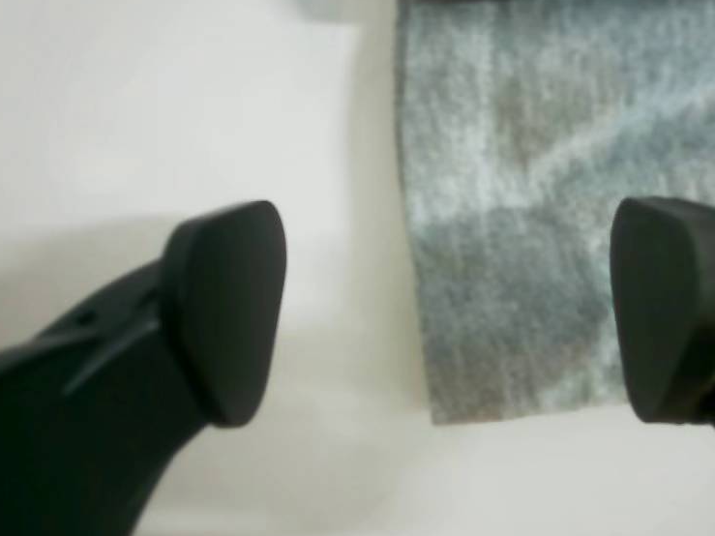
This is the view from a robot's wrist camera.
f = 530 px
1. what depth is the spot at (549, 385) at
A rough figure will do. Say it as you would aloud.
One hundred thirty-three millimetres.
2. Which one is closer up, the spot at (556, 505) or the T-shirt at (704, 105)?
The T-shirt at (704, 105).
3. Would you say the spot at (423, 23) or the spot at (174, 151) is farther from the camera?
The spot at (174, 151).
4. Work out how far the spot at (664, 14) is from the camera's viewpoint. A rough figure will do. Say it as you would aloud.
One hundred twenty millimetres.
5. Please estimate how far the T-shirt at (704, 105) lies from the spot at (423, 23). A rough figure will do. Say it as you would aloud.
Seventy-seven millimetres.
6. Please tell me the depth of the spot at (27, 286) as seen from the camera. A rough figure will do. Say it as you would aloud.
Two hundred one millimetres.
7. The spot at (698, 335) — depth? A rough figure will do. Say it as you would aloud.
Sixty-four millimetres.
8. Compute the norm of the vector from the spot at (549, 385) to the spot at (698, 335). A rough figure will do. Say it as you would aloud.
Seventy-three millimetres.
